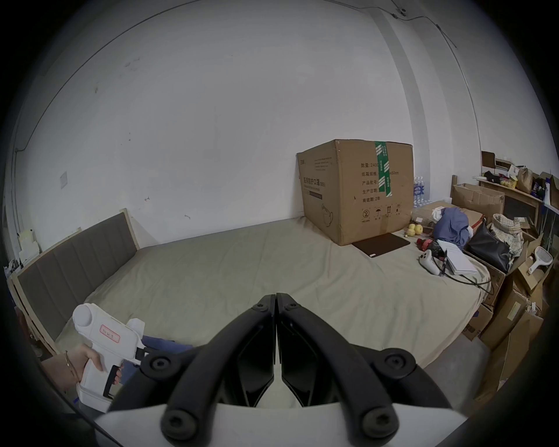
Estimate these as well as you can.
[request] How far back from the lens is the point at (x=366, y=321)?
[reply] 35.2 centimetres.
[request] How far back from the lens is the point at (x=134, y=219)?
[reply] 106.8 centimetres.
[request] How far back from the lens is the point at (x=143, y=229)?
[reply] 111.0 centimetres.
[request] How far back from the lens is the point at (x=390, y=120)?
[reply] 119.5 centimetres.
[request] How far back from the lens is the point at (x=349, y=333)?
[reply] 33.3 centimetres.
